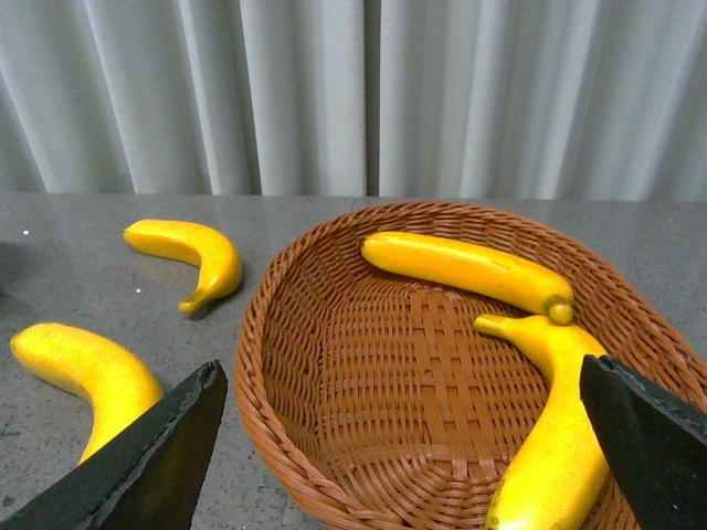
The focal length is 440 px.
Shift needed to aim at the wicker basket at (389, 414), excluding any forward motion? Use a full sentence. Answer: You point straight at the wicker basket after moving 14 mm to the right and 149 mm down.
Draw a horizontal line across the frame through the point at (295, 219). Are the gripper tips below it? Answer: Yes.
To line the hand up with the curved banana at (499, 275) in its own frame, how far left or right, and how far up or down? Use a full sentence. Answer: The gripper should go 108 mm to the right and 111 mm down.
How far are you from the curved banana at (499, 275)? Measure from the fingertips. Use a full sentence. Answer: The Euclidean distance from the gripper fingertips to the curved banana at (499, 275) is 276 mm.
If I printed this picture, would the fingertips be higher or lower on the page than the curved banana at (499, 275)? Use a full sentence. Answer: In the picture, the fingertips appear lower than the curved banana at (499, 275).
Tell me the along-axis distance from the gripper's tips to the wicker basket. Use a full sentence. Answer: The forward offset of the wicker basket from the gripper's fingertips along the approach axis is 120 mm.
